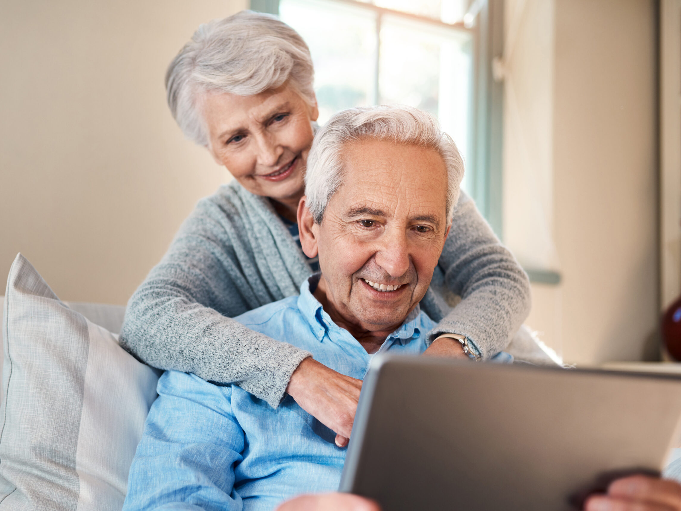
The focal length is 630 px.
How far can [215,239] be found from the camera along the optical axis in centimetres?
149

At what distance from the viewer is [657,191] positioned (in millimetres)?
3101

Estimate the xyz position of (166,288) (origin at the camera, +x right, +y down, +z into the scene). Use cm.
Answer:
(-34, 6, 124)

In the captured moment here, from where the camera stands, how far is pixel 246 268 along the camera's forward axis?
5.01ft

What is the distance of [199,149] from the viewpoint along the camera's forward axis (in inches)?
87.9

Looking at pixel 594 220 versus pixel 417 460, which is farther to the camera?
pixel 594 220

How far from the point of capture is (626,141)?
302 cm

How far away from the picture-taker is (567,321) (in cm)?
284

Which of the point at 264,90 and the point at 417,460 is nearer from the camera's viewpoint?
the point at 417,460

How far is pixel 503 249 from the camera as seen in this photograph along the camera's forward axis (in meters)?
1.49

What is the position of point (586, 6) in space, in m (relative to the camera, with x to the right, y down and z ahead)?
(1.16, -1.18, 2.96)

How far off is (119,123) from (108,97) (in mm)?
89

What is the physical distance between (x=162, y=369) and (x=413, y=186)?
2.03ft

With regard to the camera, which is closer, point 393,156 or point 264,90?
point 393,156

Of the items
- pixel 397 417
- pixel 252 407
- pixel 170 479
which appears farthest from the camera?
pixel 252 407

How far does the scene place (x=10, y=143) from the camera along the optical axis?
1924 mm

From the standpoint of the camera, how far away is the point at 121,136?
211 centimetres

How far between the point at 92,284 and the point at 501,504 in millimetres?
1729

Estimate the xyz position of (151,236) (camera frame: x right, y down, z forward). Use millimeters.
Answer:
(-645, -64, 2143)

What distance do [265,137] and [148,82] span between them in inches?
36.2

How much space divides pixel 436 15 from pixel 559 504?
264 cm

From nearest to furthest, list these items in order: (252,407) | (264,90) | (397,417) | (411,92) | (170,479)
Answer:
(397,417)
(170,479)
(252,407)
(264,90)
(411,92)

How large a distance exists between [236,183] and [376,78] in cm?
129
